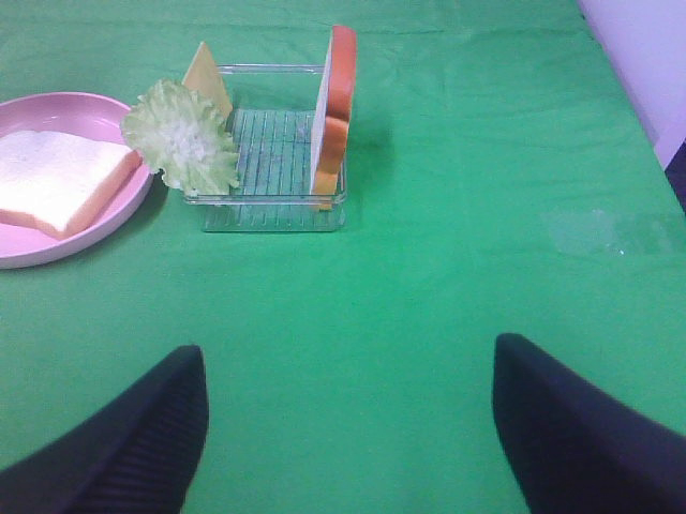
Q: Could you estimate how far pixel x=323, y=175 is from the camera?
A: 44.7 cm
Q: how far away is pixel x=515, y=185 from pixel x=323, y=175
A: 18.5 cm
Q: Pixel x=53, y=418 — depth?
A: 35.3 cm
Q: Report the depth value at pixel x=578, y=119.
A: 56.8 cm
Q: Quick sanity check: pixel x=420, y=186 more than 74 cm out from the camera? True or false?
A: false
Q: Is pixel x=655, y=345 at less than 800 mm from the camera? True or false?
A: true
